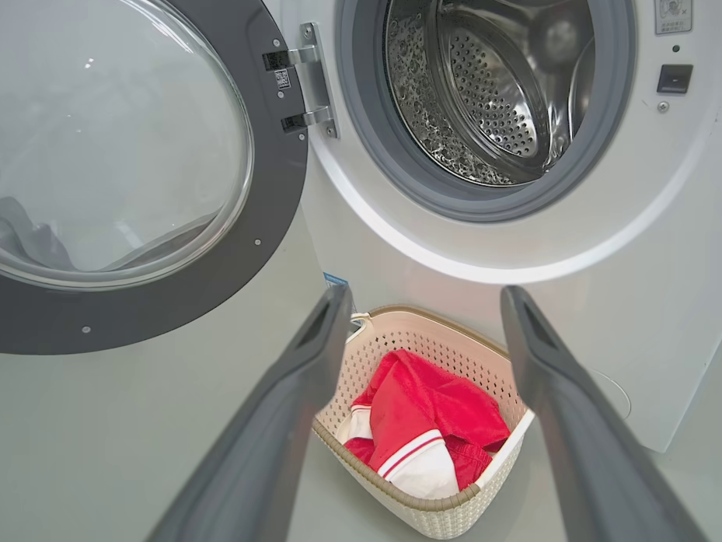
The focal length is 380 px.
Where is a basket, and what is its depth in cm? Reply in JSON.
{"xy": [409, 329], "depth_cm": 58.6}
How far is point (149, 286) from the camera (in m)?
0.405
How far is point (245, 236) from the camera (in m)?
0.460
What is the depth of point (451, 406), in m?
0.514
